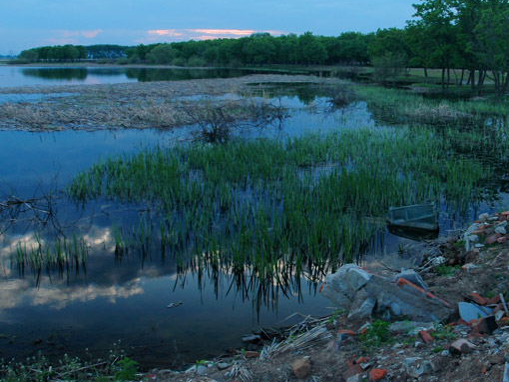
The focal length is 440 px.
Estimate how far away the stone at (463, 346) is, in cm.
437.5
